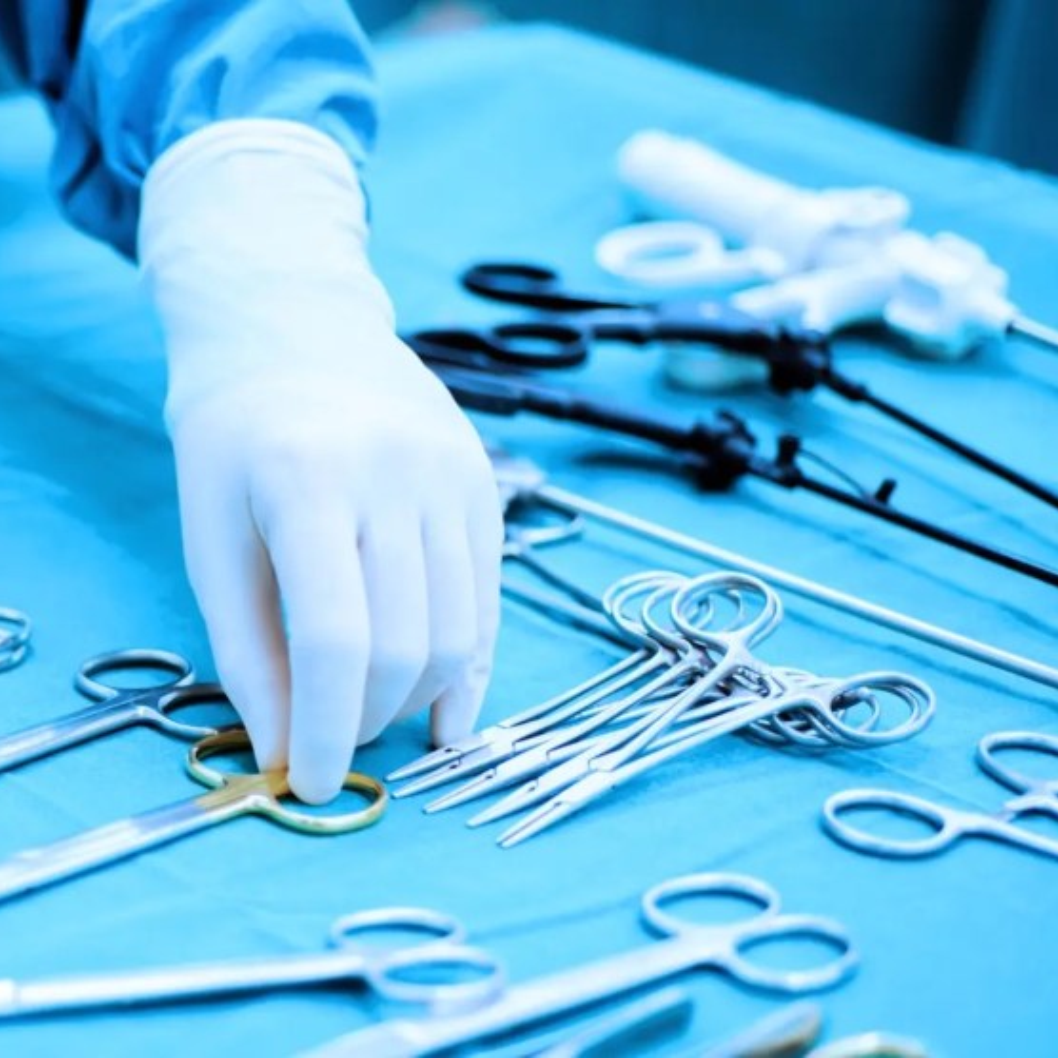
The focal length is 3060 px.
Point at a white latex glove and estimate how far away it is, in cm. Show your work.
Pixel: (316, 457)
Edge pixels: (231, 126), (379, 731)
Size in pixels = sqrt((379 - 231)^2 + (731 - 126)^2) = 623 px
Physical size: about 17.9 cm
Depth = focal length * physical size / size in pixels = 3060 * 17.9 / 623 = 87.9 cm
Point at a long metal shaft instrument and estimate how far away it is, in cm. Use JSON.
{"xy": [815, 590], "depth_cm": 95.2}
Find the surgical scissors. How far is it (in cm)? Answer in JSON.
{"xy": [196, 982], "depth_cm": 76.0}
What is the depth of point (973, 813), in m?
0.839
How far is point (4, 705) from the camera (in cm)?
90.1
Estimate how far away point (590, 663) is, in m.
0.931
